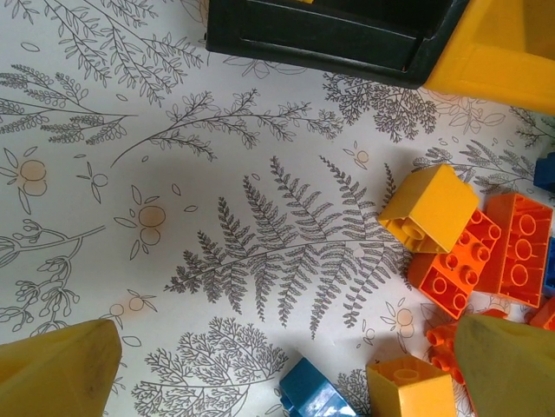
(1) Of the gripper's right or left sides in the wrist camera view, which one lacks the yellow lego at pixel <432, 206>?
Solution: left
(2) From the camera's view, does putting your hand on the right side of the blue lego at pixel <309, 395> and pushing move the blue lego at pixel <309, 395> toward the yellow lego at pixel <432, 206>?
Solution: no
